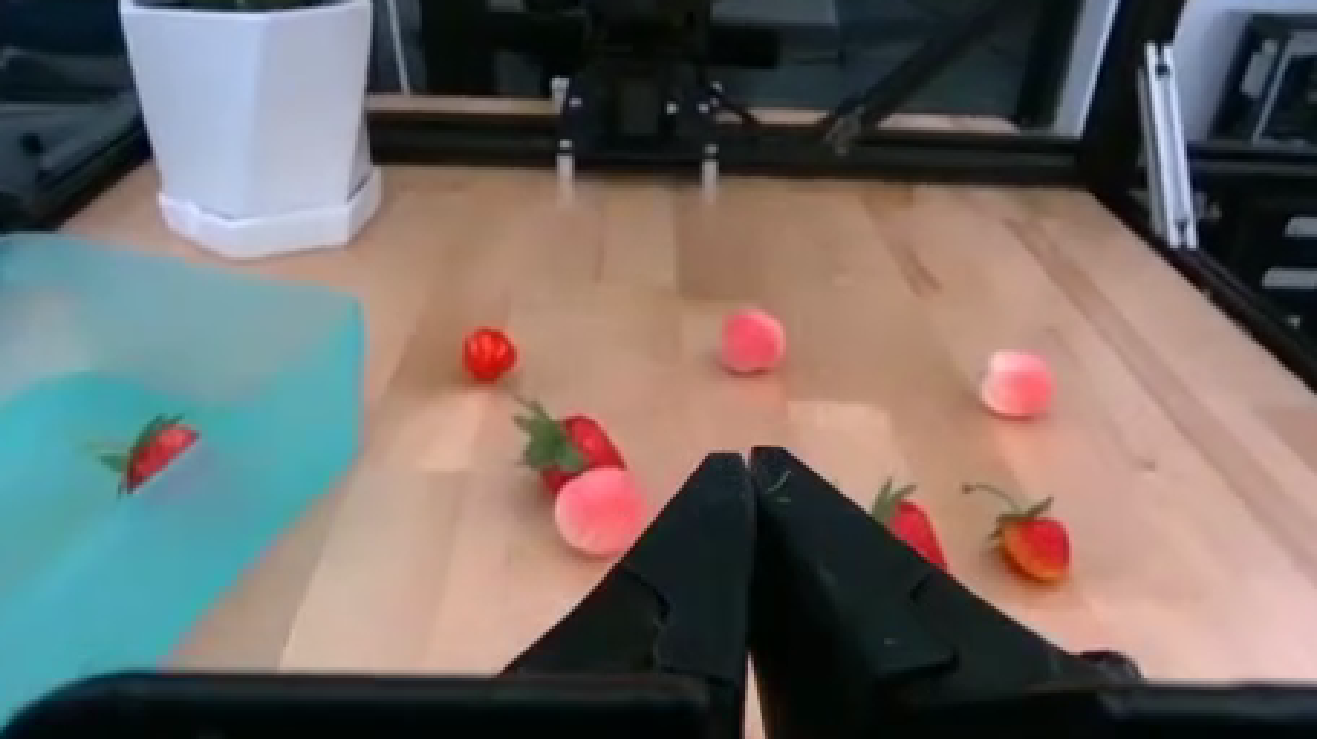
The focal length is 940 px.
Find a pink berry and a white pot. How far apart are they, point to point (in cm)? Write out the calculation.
Pink berry: pixel (599, 509), depth: about 34.6 cm
White pot: pixel (244, 73), depth: about 49.7 cm
Difference in the image plane: about 28.5 cm
Depth difference = 49.7 - 34.6 = 15.1 cm
Distance = sqrt(difference in the image plane^2 + depth difference^2) = sqrt(28.5^2 + 15.1^2) = 32.3 cm
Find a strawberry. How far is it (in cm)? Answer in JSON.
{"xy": [1029, 535], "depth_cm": 35.3}
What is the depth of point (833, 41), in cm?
96.0
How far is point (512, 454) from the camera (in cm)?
40.7
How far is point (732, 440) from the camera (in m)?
0.424
